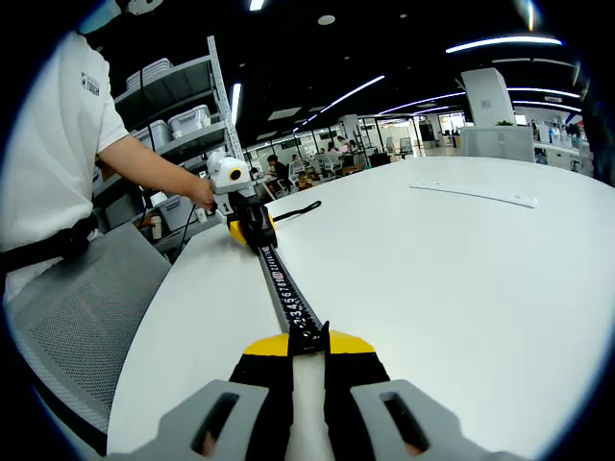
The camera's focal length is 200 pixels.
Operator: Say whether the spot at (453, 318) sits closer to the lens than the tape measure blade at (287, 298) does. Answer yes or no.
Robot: yes
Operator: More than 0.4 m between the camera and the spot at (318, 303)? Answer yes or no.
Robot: no
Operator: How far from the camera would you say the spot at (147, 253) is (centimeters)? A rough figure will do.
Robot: 35 cm
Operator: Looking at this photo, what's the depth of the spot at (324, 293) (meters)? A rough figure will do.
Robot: 0.18 m
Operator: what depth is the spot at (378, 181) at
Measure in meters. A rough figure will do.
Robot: 0.58 m
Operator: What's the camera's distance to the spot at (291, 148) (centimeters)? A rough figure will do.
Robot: 532 cm
